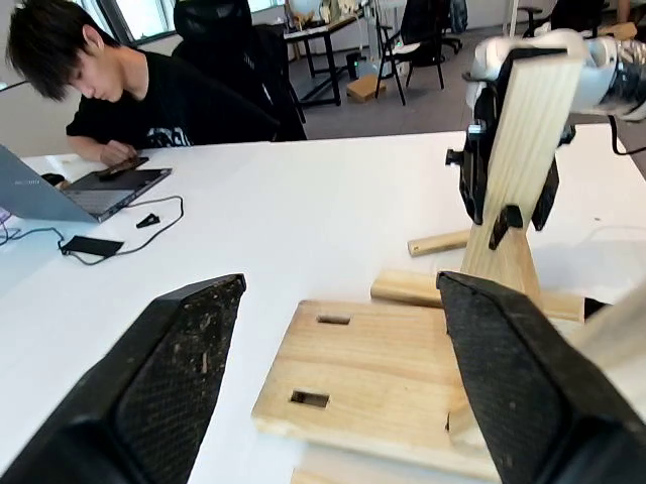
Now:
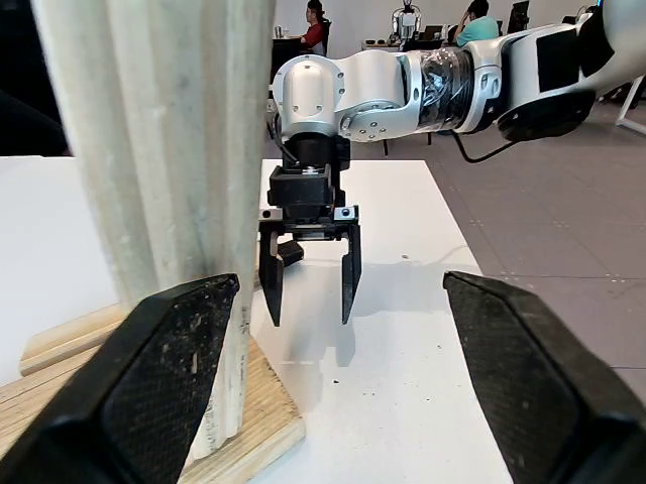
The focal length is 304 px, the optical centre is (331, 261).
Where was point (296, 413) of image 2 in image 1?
hidden
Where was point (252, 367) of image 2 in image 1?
hidden
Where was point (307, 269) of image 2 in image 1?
hidden
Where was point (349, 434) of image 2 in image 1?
hidden
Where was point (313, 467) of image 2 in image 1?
hidden
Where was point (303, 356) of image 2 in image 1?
hidden
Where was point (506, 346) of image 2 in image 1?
on the gripper
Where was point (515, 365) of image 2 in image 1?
on the gripper
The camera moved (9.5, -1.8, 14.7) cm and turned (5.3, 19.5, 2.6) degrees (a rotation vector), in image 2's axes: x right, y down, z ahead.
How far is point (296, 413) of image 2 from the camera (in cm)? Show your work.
Same point in image 1: hidden, so can't triangulate
Estimated depth ≈ 19.2 cm
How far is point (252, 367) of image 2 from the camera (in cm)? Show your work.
Same point in image 1: hidden, so can't triangulate
Estimated depth ≈ 21.8 cm
